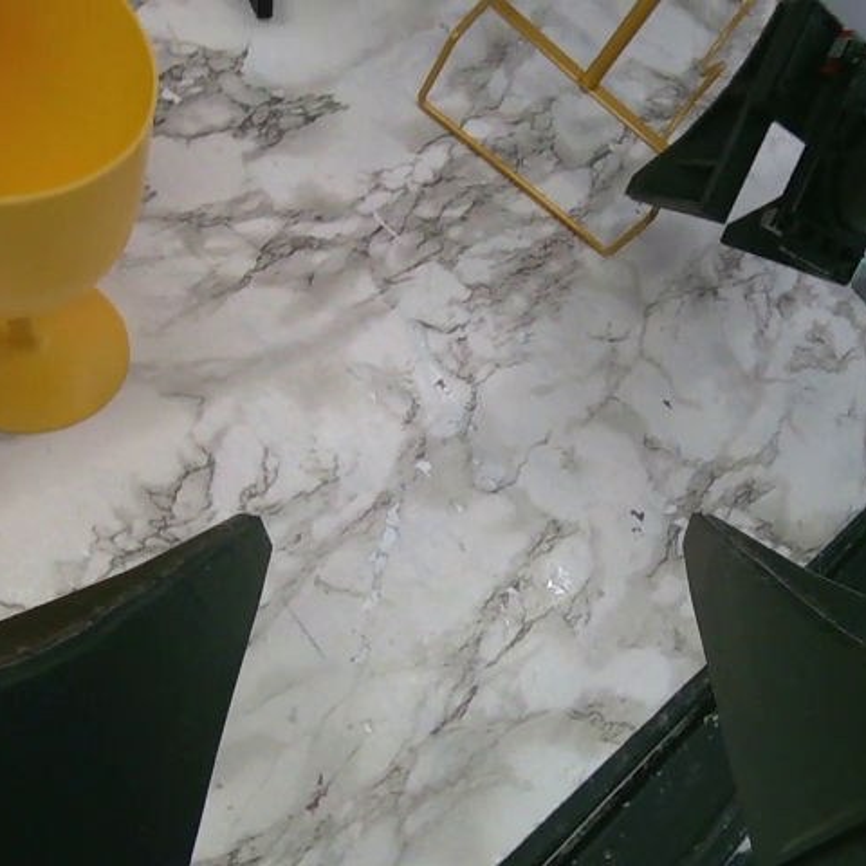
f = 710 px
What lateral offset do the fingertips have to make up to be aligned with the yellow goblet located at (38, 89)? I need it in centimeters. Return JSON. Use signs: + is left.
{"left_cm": 12.5}
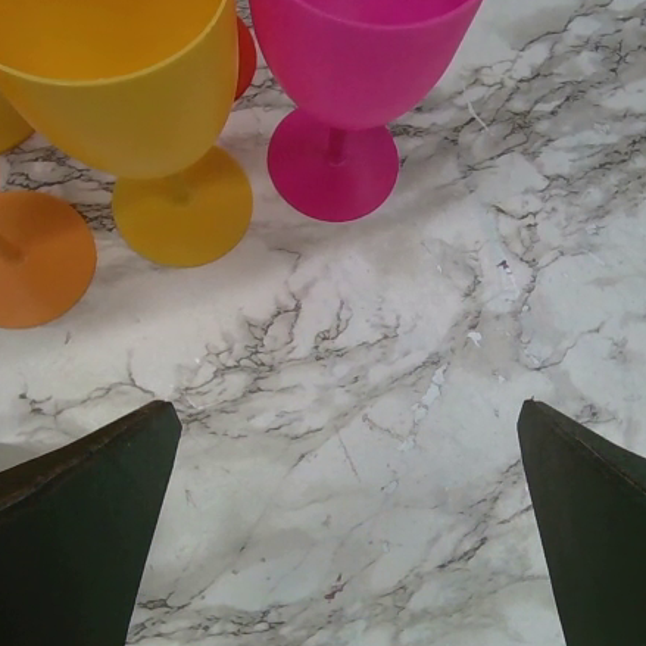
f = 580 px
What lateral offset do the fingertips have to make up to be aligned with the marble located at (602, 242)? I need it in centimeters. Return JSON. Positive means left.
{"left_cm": -14.5}
